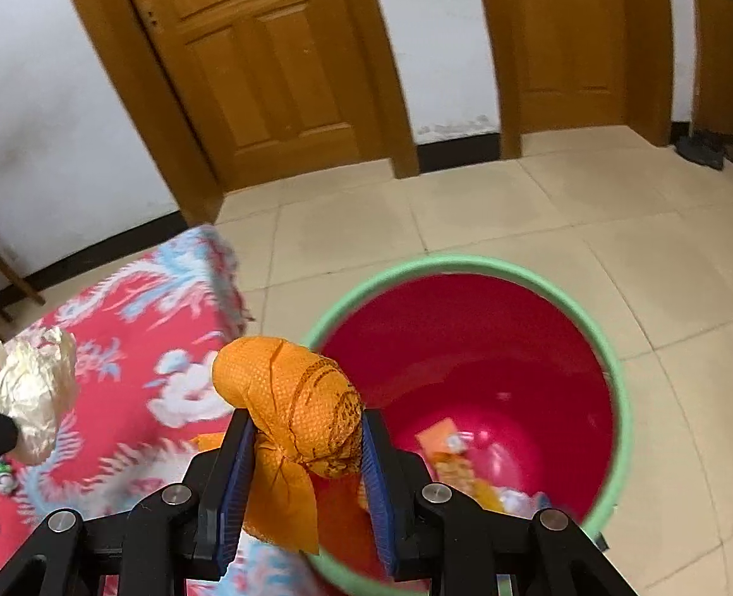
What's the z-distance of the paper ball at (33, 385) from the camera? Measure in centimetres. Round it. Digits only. 12
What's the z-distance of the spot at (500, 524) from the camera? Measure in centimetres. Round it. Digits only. 7
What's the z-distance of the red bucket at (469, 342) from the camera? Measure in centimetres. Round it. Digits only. 35
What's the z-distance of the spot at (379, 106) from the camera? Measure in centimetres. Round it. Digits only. 137
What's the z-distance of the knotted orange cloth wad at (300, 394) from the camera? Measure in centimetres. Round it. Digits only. 11
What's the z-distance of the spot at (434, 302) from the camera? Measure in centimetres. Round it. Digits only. 32
